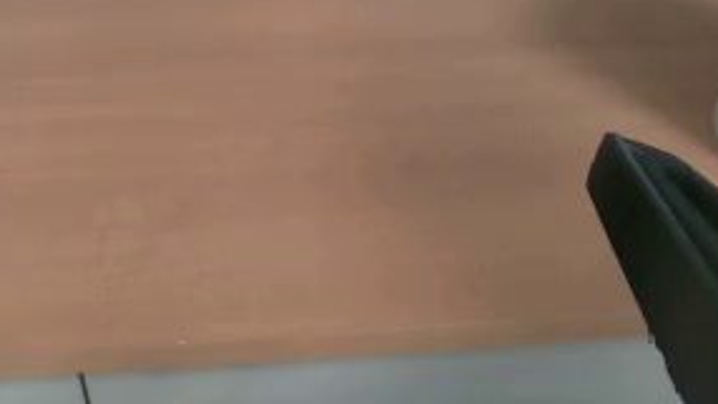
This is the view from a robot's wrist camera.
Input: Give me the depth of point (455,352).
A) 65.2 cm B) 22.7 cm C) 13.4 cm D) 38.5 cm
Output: D
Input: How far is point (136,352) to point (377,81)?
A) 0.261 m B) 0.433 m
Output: A
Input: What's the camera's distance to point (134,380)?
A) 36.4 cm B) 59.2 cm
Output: A
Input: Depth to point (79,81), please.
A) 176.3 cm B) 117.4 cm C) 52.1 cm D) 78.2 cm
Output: C
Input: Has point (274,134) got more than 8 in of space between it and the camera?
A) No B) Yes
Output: B
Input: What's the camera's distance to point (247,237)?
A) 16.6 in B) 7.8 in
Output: A
